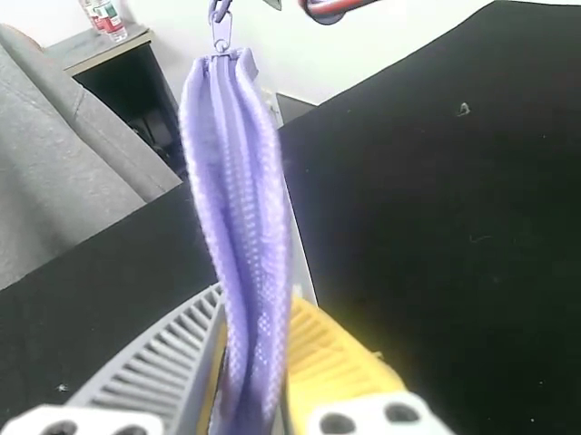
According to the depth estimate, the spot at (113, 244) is 41 cm from the camera.
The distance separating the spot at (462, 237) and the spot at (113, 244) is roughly 32 cm.
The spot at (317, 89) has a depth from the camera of 155 cm.
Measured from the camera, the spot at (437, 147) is 36 cm away.
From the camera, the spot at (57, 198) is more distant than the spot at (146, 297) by 24 cm.
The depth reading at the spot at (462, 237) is 29 cm.
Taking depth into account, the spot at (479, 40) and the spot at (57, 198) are 58 cm apart.
